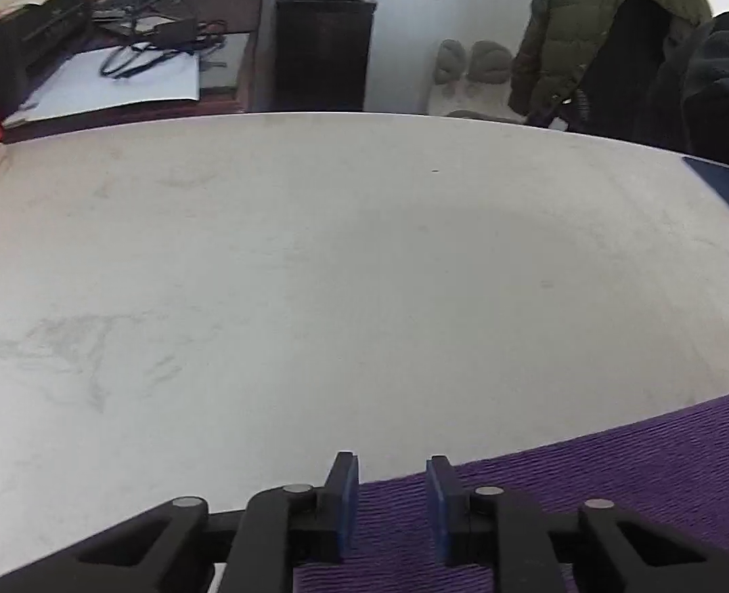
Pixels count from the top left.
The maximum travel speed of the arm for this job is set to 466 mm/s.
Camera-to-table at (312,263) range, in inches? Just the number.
11.4
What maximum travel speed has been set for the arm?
The maximum travel speed of the arm is set to 466 mm/s.
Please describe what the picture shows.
The picture shows a dark two-fingered gripper above a pale, scuffed surface partly covered by a ribbed purple cloth, with cables, papers and jackets in the background.
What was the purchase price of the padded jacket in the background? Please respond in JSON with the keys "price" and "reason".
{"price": null, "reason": "The price cannot be determined from the photo."}
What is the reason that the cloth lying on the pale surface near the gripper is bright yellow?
The cloth is purple, not yellow.
